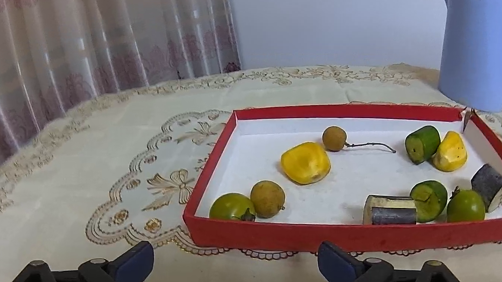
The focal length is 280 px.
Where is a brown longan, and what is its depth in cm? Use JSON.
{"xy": [267, 198], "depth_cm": 21.2}
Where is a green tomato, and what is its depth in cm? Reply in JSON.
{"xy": [232, 207], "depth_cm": 20.2}
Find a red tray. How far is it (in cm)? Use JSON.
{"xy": [350, 237], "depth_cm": 17.1}
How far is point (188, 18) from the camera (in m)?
1.065
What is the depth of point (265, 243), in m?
0.193
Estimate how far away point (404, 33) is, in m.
0.873
